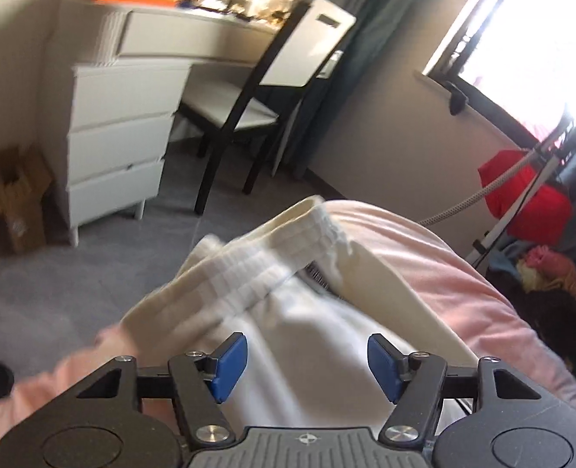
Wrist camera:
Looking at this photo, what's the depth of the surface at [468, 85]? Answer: 125.0 cm
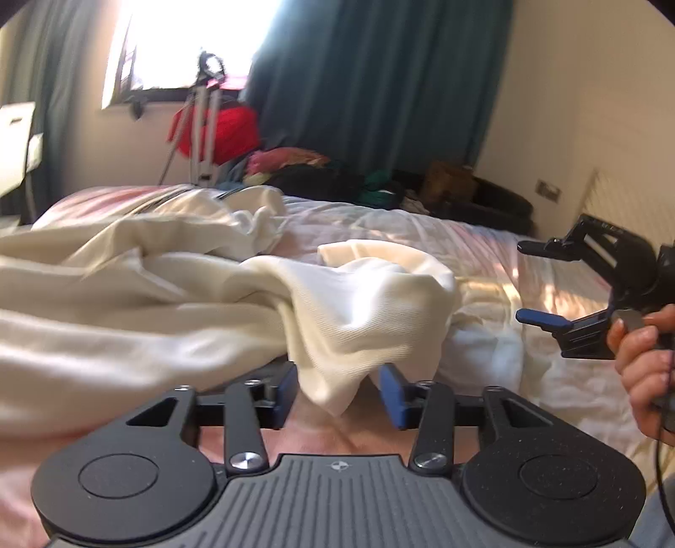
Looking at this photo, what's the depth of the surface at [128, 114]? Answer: 118.9 cm
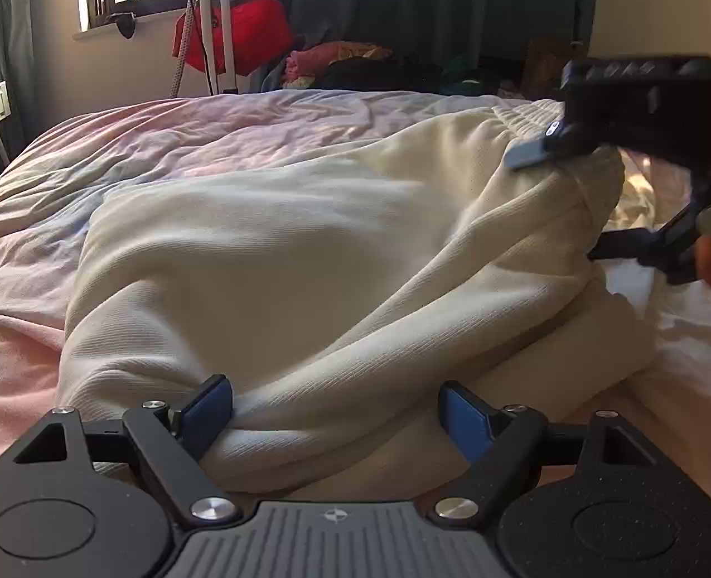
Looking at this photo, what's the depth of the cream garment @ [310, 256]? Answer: 19.2 cm
